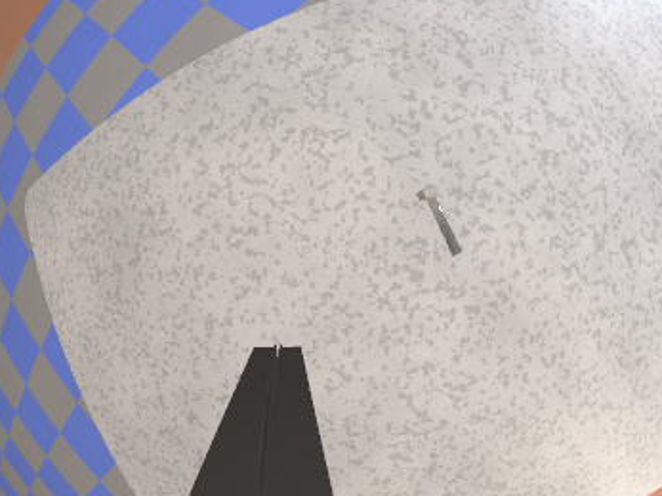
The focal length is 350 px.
Quick one: lateral offset from the jaws to the bolt?
Right: 6.9 cm
For alignment with the spot at pixel <565, 355>, is a left correction of the hand required? (Y/N)
N
Would a move to the left bring the gripper in line with the spot at pixel <390, 386>? (Y/N)
N
How far is the fingertip position from the spot at pixel <535, 346>?
14.4 cm
